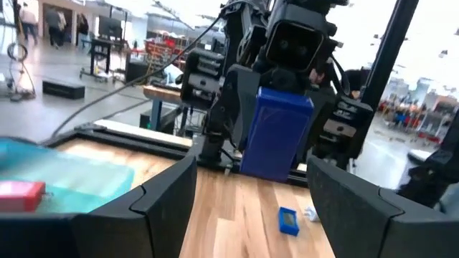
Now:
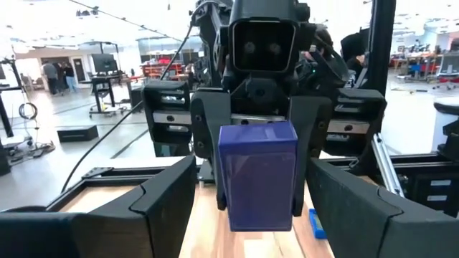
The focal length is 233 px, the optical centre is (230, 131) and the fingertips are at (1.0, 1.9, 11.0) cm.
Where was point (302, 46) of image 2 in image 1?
[322, 56]
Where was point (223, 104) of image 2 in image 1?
[254, 80]
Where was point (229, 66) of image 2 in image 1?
[262, 55]
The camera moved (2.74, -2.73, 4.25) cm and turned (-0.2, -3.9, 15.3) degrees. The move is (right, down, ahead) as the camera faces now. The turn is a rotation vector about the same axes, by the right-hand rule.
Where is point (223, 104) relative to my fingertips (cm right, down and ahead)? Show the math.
Same point in image 1: (254, 80)
Lens distortion: small
With the camera's turn undone = (254, 80) rotated by (0.2, 3.9, -15.3) degrees = (255, 72)
Disparity in x = 255 − 223 = 32 px
Pixels from centre = 255 − 230 = 25 px
Depth = (focal length × move right − pixels from centre × move ahead) ÷ disparity = (233 × 2.74 − 25 × 4.25) ÷ 32 = (638.42 − 106.25) ÷ 32 = 532.17 ÷ 32 = 16.6 cm
Right of the camera = (x − centre x) × depth ÷ focal length = (223 − 230) × 16.6 ÷ 233 = -0.5 cm
Down from the camera = (y − centre y) × depth ÷ focal length = (104 − 131) × 16.6 ÷ 233 = -1.9 cm
From the fingertips = (right, down, depth) − fingertips = (-0.5, -1.9, 16.6) − (1.0, 1.9, 11.0) = (-1.5, -3.8, 5.6) cm
Between the fingers? no
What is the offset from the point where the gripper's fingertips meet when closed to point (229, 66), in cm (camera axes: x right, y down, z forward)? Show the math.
Same point in image 1: (262, 55)
Lens distortion: small
With the camera's turn undone = (262, 55) rotated by (0.2, 3.9, -15.3) degrees = (257, 46)
Disparity in x = 257 − 229 = 28 px
Pixels from centre = 257 − 230 = 27 px
Depth = (focal length × move right − pixels from centre × move ahead) ÷ disparity = (233 × 2.74 − 27 × 4.25) ÷ 28 = (638.42 − 114.75) ÷ 28 = 523.67 ÷ 28 = 18.7 cm
Right of the camera = (x − centre x) × depth ÷ focal length = (229 − 230) × 18.7 ÷ 233 = -0.1 cm
Down from the camera = (y − centre y) × depth ÷ focal length = (66 − 131) × 18.7 ÷ 233 = -5.2 cm
From the fingertips = (right, down, depth) − fingertips = (-0.1, -5.2, 18.7) − (1.0, 1.9, 11.0) = (-1.1, -7.1, 7.7) cm
Between the fingers? no
